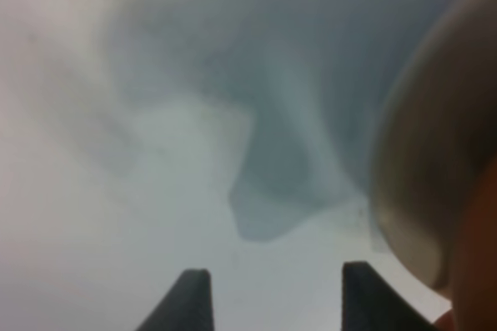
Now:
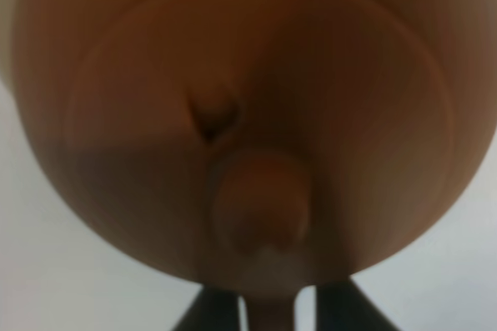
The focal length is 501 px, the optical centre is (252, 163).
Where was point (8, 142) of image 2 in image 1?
[296, 260]
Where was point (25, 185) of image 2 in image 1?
[293, 297]
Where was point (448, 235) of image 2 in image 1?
out of view
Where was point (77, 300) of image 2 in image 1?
out of view
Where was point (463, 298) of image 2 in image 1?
out of view
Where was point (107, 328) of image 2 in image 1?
out of view
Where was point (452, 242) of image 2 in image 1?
out of view
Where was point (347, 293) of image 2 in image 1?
on the gripper
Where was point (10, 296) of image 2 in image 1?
out of view
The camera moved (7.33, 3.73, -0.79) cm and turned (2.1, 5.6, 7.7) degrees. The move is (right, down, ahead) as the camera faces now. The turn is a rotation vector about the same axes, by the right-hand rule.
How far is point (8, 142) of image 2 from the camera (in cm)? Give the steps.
Match in image 1: (296, 260)
Lens distortion: small
Without the rotation = (296, 260) rotated by (-2.1, -5.6, -7.7) degrees = (261, 275)
Disparity in x = 261 - 8 = 253 px
Pixels from centre = 261 - 252 = 9 px
Depth = (focal length * move right - pixels from centre * move ahead) / disparity = (501 * 7.33 - 9 * (-0.79)) / 253 = (3672.33 - (-7.11)) / 253 = 3679.44 / 253 = 14.5 cm
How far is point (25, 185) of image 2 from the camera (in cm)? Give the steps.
Match in image 1: (293, 297)
Lens distortion: small
Without the rotation = (293, 297) rotated by (-2.1, -5.6, -7.7) degrees = (263, 313)
Disparity in x = 263 - 25 = 238 px
Pixels from centre = 263 - 252 = 11 px
Depth = (focal length * move right - pixels from centre * move ahead) / disparity = (501 * 7.33 - 11 * (-0.79)) / 238 = (3672.33 - (-8.69)) / 238 = 3681.02 / 238 = 15.5 cm
